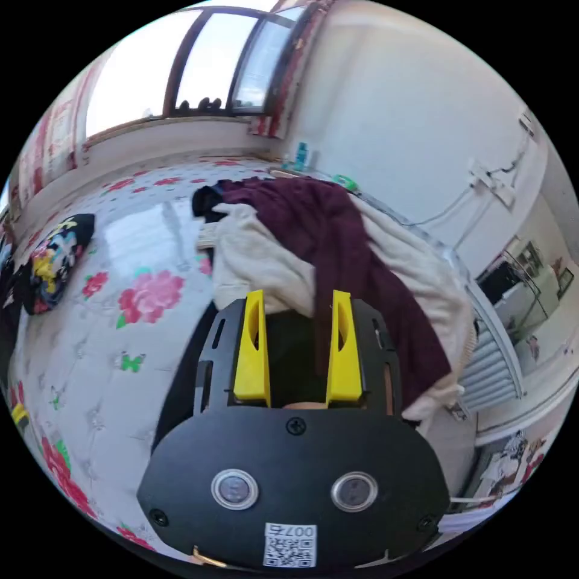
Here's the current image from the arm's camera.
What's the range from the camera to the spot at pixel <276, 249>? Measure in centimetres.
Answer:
34.0 centimetres.
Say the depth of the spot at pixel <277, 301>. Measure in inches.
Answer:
About 11.6 inches from the camera.
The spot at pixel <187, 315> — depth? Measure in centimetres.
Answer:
29.2 centimetres from the camera.
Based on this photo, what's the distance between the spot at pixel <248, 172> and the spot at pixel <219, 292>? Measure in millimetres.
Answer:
approx 1054 millimetres
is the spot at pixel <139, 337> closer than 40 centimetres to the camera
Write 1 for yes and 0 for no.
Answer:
1
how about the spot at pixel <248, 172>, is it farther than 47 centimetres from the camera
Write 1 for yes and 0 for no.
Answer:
1
